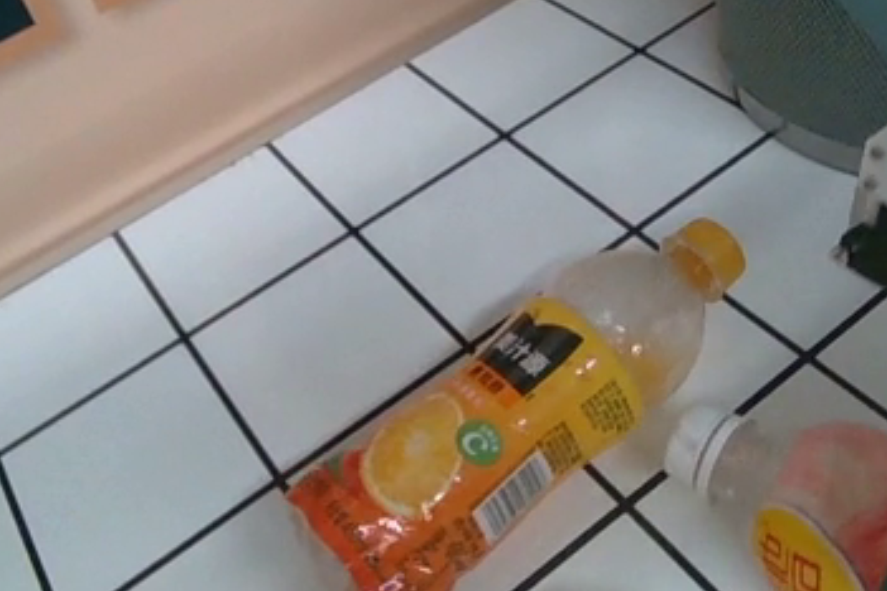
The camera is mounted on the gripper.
Operator: need width of the orange-label bottle seen at (413,506)
Robot: 2.1 inches
Operator: Please, the length of the orange-label bottle seen at (413,506)?
Robot: 4.6 inches
